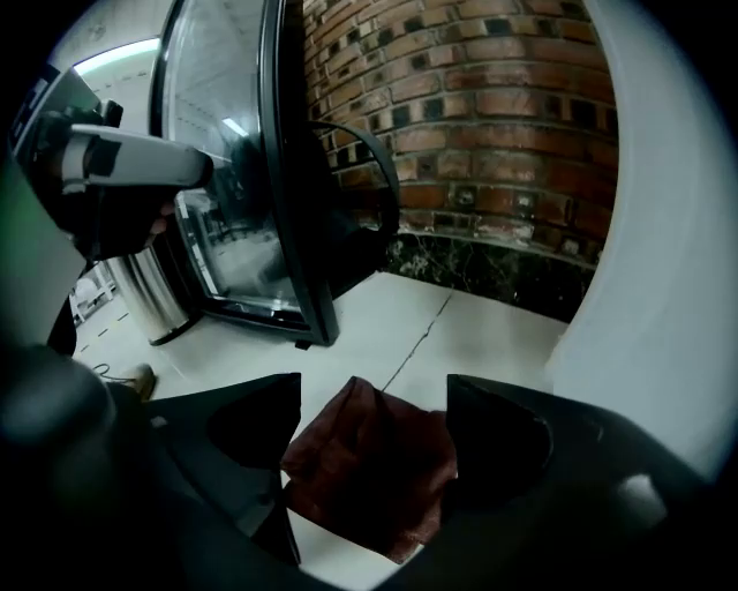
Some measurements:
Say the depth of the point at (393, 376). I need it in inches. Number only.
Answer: 8.4
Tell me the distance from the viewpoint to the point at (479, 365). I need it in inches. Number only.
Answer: 8.1
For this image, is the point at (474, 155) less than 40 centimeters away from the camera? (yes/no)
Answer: yes
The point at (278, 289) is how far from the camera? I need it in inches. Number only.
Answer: 10.1
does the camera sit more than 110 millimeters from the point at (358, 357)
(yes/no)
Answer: yes
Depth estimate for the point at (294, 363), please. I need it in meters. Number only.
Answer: 0.244
